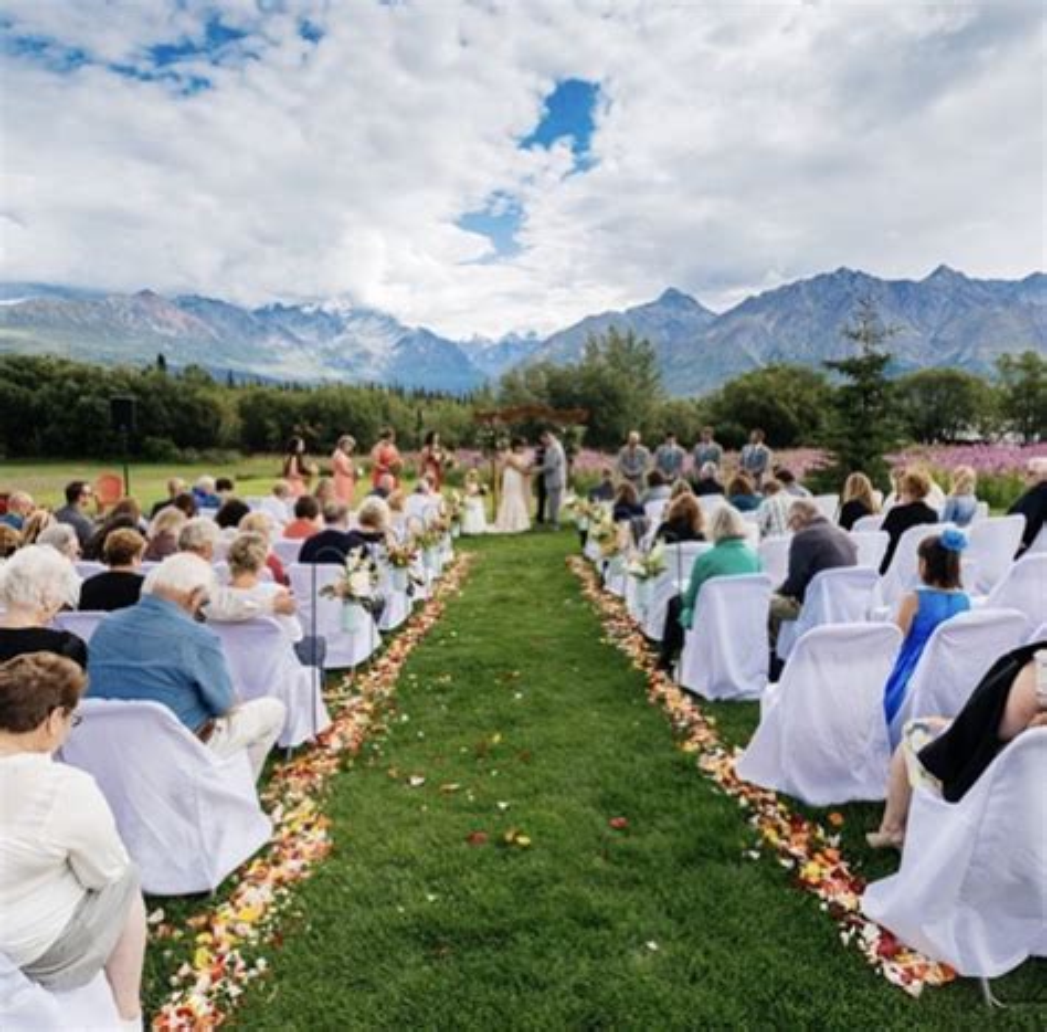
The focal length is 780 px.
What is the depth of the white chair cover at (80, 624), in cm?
426.6
